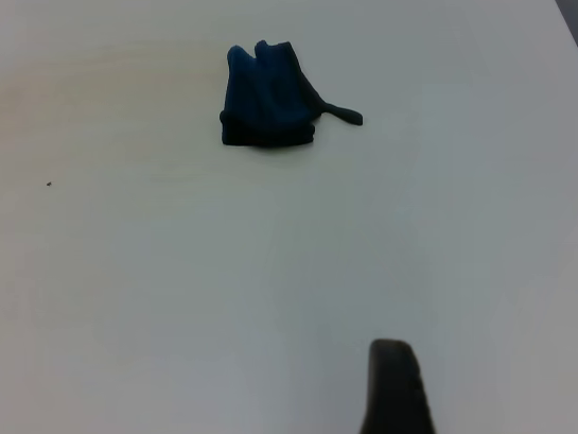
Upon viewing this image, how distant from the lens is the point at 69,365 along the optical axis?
48.6 cm

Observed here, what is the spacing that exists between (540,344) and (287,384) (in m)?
0.19

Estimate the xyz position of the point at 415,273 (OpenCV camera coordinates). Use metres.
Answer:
(0.100, 0.045, 0.517)

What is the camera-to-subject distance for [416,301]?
19.82 inches

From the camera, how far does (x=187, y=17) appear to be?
0.69 meters

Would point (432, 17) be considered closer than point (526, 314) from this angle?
No

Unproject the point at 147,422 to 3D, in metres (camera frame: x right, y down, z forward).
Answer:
(-0.100, 0.146, 0.461)

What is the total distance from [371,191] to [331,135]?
72mm

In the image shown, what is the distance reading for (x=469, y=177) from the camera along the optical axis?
566 mm

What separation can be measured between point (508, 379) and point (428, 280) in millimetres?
92

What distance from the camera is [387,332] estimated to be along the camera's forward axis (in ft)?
1.61

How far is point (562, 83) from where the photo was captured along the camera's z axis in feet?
2.04

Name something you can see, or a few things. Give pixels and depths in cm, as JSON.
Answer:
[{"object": "rag", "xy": [267, 97], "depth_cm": 60.5}]

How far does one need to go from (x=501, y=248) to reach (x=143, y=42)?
41.2 centimetres

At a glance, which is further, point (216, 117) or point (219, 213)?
point (216, 117)

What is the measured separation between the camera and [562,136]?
588mm

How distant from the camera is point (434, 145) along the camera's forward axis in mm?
587

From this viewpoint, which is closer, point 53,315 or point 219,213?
point 53,315
